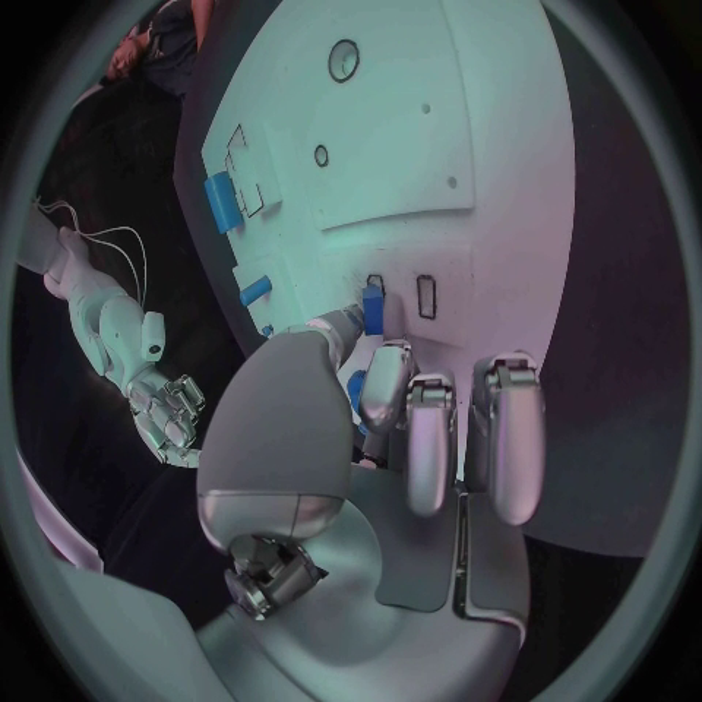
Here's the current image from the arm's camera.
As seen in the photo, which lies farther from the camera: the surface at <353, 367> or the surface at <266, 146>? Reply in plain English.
The surface at <353, 367>, by depth.
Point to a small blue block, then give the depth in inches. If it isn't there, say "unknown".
<373, 310>, 5.5 inches
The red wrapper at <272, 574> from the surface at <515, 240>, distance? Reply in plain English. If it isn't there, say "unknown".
unknown
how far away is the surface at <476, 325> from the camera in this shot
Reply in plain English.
The camera is 4.7 inches from the surface at <476, 325>.
